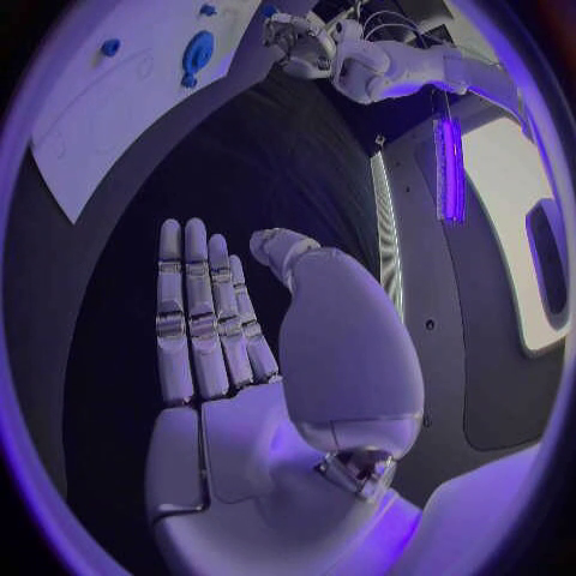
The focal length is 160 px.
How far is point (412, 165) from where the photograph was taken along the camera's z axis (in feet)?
5.726

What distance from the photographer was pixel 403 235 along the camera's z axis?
1.667m

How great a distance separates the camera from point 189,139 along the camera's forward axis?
28.1cm

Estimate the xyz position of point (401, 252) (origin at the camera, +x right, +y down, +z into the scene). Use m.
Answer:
(1.435, -0.340, 1.646)

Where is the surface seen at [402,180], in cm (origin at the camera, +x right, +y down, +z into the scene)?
(178.7, -128.8, 183.5)

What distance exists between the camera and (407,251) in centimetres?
159.1

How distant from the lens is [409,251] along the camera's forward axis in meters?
1.563

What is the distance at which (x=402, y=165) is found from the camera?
188.0cm

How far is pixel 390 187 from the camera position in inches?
77.71

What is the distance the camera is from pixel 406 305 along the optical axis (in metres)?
1.452

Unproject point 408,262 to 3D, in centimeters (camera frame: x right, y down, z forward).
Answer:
(146.0, -23.6, 154.8)

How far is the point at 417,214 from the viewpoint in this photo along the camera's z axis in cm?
158.1
